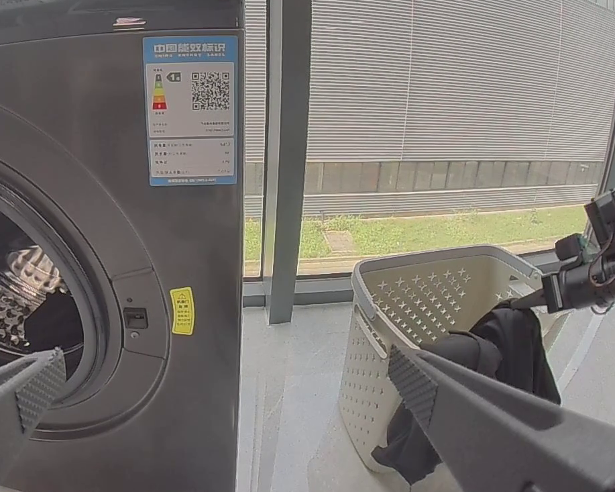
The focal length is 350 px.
Behind the spot at pixel <31, 458>, at a greater camera distance, sits the spot at pixel <401, 165>, by 65.8 cm.
Taking the spot at pixel <205, 38> as the reference, the spot at pixel <212, 358> is farther away by 13.9 cm.
The spot at pixel <316, 226> is more remote from the camera than the spot at pixel <359, 322> by 45.8 cm.
The spot at pixel <395, 110> lies at roughly 94.8 cm from the camera.
